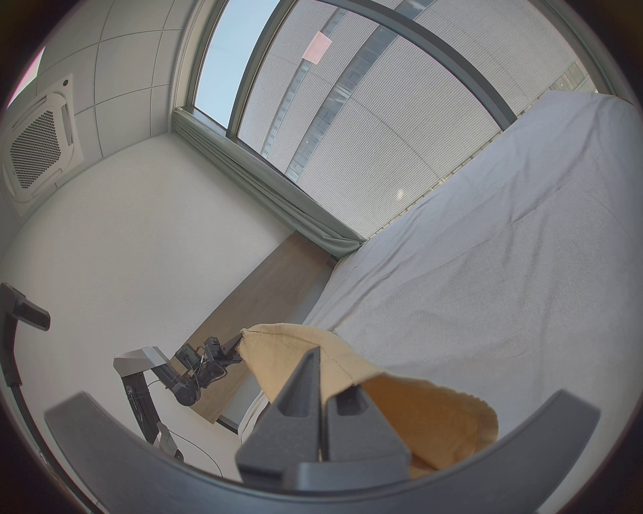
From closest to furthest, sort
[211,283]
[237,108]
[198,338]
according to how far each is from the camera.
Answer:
[198,338]
[211,283]
[237,108]

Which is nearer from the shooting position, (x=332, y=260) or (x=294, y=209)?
(x=294, y=209)

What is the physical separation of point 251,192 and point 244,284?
85.1 cm

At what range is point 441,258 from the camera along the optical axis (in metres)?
0.456

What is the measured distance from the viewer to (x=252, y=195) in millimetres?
1499

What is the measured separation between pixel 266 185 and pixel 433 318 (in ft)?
4.716

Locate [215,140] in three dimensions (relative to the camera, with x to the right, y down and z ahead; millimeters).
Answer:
(-963, -1074, 1258)

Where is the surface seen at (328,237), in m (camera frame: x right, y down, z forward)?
(0.063, -0.160, 1.379)

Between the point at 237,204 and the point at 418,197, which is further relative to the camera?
the point at 237,204

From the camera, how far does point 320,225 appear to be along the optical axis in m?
1.379

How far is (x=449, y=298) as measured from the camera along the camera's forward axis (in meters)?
0.339

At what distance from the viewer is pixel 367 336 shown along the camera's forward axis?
0.497 meters

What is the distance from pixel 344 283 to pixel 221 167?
1.536m

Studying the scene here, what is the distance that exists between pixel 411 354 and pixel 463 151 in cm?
117.4

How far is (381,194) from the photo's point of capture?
117.1cm

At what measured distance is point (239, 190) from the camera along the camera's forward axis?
1.512 metres

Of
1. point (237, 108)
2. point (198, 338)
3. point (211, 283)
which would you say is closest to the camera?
point (198, 338)

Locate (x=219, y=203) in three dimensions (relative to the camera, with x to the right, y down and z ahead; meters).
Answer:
(-0.879, -0.466, 1.339)

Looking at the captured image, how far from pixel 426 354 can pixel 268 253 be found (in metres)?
1.250

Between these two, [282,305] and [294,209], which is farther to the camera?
[294,209]

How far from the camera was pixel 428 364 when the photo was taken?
27.1 centimetres

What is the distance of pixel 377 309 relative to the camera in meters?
0.559

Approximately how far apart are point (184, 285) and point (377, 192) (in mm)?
1455
